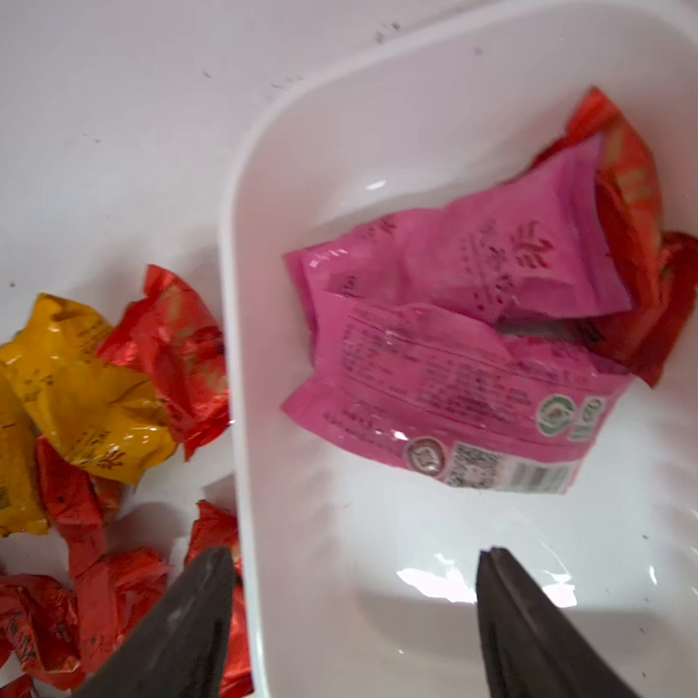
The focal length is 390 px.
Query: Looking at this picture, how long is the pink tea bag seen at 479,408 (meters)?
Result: About 0.105 m.
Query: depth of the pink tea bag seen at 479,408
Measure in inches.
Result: 5.3 in, roughly.
